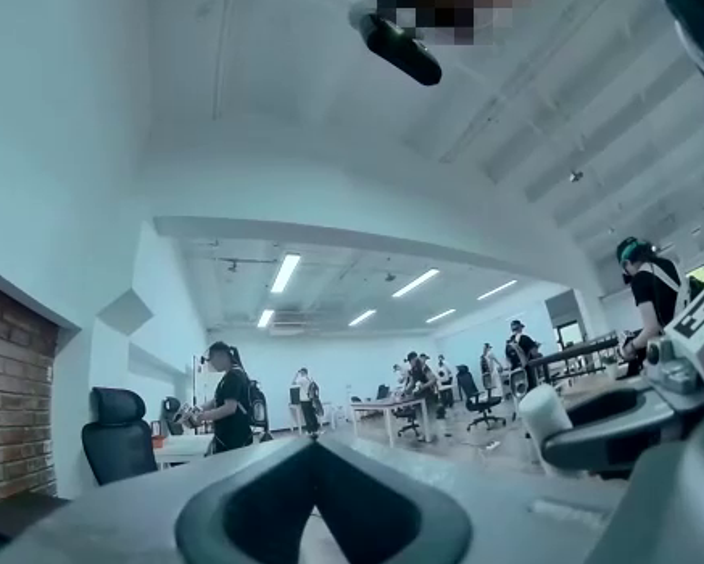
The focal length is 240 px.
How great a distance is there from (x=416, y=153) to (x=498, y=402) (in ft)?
13.179

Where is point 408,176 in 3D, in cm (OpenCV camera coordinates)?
(56.8, -103.5, 235.7)

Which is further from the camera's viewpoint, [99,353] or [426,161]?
[426,161]

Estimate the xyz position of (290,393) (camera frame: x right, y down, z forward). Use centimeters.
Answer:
(-126.3, 240.5, 473.1)

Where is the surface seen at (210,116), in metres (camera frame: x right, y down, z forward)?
(-1.068, -1.382, 1.582)

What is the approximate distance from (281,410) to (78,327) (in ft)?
15.519

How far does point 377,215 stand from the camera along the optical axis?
193.7 cm

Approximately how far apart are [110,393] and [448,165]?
3656 millimetres

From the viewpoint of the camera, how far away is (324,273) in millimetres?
4228

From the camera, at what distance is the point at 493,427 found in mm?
3489

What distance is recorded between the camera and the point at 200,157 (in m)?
1.401

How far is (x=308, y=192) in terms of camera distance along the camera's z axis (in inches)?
66.70

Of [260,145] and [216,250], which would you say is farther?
[216,250]

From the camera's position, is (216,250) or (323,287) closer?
(216,250)

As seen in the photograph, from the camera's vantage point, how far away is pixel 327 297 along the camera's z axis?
516.0cm

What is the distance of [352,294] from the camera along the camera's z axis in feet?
17.133

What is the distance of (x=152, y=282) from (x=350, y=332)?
484.9cm

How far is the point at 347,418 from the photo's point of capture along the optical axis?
4.871m

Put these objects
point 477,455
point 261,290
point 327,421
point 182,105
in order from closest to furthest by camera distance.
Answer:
1. point 182,105
2. point 477,455
3. point 261,290
4. point 327,421

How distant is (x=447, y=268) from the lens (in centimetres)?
448.5

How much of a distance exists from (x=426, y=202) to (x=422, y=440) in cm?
371.3

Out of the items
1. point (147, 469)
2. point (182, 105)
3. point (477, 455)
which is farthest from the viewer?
point (477, 455)

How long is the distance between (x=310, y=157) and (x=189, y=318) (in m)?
2.797
